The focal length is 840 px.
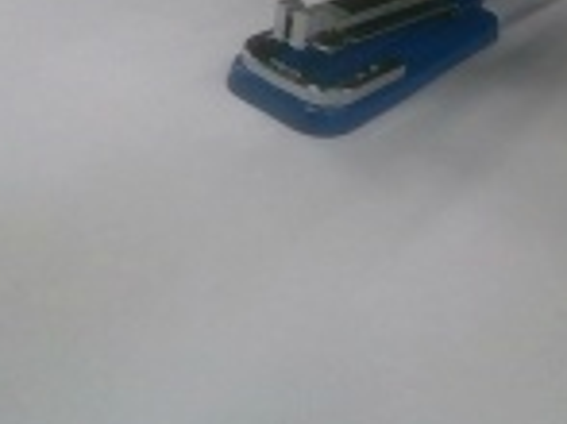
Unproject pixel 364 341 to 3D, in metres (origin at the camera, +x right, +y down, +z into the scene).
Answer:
(0.022, 0.034, 0.233)

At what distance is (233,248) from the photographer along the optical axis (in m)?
0.26

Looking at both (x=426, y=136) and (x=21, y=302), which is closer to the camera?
(x=21, y=302)

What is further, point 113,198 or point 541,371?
point 113,198

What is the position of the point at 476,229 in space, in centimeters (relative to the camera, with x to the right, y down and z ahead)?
(6.2, 0.5, 27.6)

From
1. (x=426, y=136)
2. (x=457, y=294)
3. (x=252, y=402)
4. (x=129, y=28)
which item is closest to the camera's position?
(x=252, y=402)

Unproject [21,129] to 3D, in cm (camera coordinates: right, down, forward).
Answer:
(-9.3, -2.9, 29.2)

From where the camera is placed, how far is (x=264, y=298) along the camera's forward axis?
241 mm

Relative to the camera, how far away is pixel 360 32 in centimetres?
32.0

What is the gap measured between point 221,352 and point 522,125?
6.56 inches

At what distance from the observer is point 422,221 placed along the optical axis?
0.28m

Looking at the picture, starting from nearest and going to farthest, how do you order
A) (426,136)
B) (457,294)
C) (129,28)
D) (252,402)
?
(252,402) → (457,294) → (426,136) → (129,28)

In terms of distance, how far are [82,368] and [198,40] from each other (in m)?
0.18

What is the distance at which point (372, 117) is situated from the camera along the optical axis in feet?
1.04

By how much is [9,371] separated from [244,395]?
0.193ft

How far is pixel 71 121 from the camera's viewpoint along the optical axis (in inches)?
11.73

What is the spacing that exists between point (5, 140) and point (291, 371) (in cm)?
13.4

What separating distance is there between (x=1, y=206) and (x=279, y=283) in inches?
3.56

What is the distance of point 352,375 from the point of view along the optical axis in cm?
22.3

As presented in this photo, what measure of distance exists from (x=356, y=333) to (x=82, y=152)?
0.378 ft

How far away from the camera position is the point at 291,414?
8.31 inches

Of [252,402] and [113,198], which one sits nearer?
[252,402]

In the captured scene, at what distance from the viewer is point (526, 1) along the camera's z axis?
42.5 centimetres
